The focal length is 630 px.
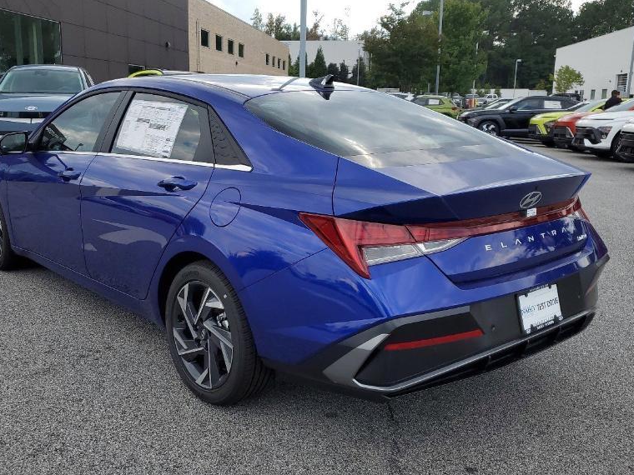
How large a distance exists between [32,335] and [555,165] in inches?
119

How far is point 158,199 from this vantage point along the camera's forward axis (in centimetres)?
305

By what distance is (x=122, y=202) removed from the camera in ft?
10.8

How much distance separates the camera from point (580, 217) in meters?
2.98

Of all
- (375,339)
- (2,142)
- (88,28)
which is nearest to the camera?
(375,339)

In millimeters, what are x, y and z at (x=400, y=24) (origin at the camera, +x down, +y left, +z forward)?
(-14986, -5801, 44968)

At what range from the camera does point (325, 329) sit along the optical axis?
2332 millimetres

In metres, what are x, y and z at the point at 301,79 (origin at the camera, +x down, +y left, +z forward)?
(-0.92, 0.09, 3.67)

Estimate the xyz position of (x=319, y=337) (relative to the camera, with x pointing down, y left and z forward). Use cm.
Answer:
(37, -1, 236)

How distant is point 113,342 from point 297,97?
5.83 ft

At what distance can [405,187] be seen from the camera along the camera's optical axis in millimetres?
2326

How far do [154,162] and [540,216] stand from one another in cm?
185

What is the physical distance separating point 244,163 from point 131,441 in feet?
4.20

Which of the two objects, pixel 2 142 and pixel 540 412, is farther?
pixel 2 142

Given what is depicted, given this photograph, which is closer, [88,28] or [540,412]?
[540,412]

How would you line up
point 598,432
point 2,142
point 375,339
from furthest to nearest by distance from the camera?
point 2,142 > point 598,432 > point 375,339

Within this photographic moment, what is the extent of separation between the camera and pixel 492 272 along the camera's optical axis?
2442 millimetres

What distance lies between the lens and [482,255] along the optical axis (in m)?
2.41

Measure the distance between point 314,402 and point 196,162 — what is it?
1.28 m

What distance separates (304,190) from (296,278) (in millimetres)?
350

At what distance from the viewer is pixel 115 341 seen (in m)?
3.68

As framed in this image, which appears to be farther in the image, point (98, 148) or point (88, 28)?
point (88, 28)

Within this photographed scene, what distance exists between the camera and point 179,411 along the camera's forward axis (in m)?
2.89
